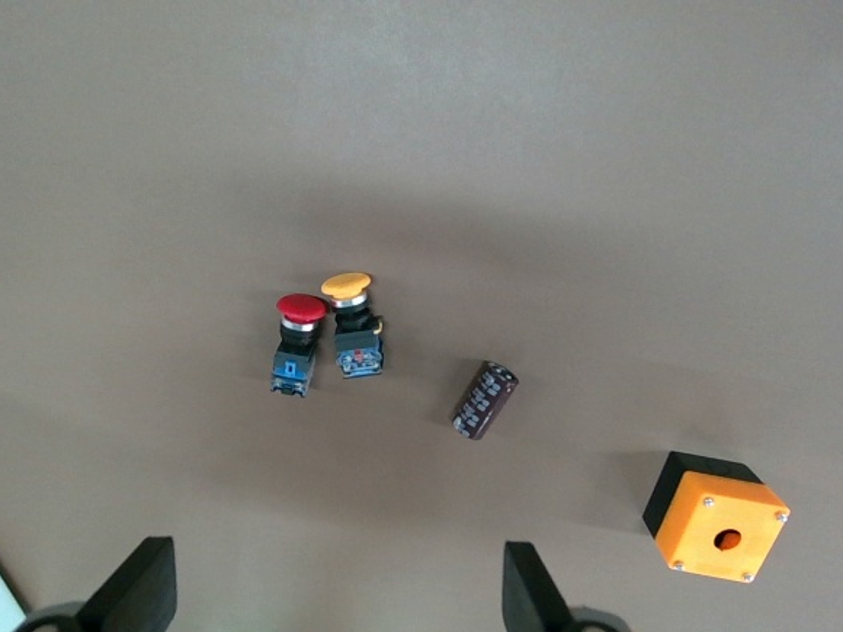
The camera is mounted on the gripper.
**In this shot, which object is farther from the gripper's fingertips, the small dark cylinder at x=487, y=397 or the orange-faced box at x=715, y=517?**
the orange-faced box

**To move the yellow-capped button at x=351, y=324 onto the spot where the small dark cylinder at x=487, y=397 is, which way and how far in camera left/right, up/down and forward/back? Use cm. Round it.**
right 11 centimetres, down 6 centimetres and forward 1 centimetre

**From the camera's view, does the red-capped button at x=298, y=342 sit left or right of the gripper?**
left

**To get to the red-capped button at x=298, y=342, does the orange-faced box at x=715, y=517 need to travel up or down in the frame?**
up

